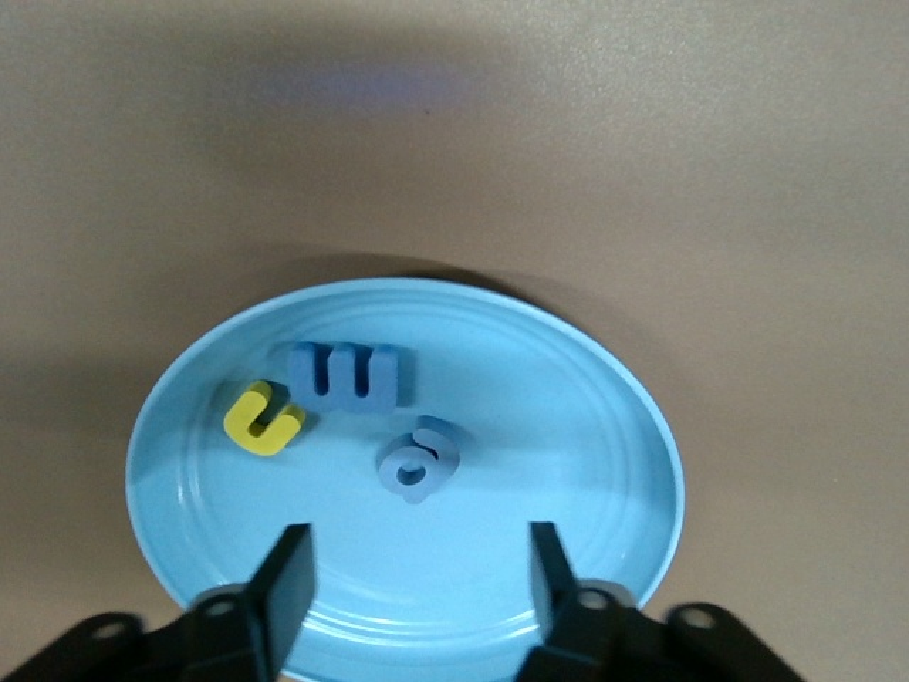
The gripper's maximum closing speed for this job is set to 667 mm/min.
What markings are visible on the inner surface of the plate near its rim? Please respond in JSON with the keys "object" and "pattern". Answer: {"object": "plate", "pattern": "concentric rings"}
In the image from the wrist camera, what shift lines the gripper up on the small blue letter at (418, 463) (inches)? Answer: left: 0.1 / up: 0.3
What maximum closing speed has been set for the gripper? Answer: 667 mm/min
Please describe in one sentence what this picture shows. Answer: A light blue plate holding one yellow and two blue letter-like pieces rests on a plain brownish surface, with the two black fingers of a gripper visible at the lower edge.
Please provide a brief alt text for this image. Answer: Black gripper fingers above a blue plate holding small colorful pieces.
